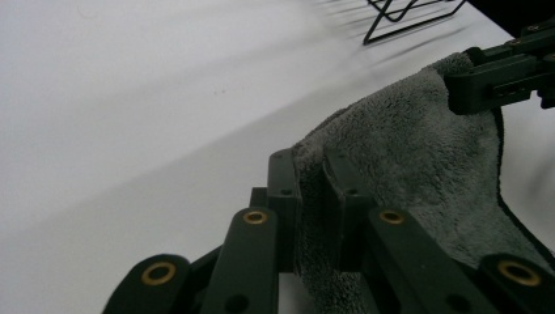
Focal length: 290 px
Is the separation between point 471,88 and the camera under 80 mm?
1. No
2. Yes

1

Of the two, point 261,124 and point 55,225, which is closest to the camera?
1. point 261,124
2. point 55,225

2

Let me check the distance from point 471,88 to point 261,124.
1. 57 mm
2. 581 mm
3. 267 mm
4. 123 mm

4

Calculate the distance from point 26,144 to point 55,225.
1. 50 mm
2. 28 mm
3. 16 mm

1

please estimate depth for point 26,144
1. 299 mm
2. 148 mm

2

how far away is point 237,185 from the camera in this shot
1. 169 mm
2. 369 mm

1

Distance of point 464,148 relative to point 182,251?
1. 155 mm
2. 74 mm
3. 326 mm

1

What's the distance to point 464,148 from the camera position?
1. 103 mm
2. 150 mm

2

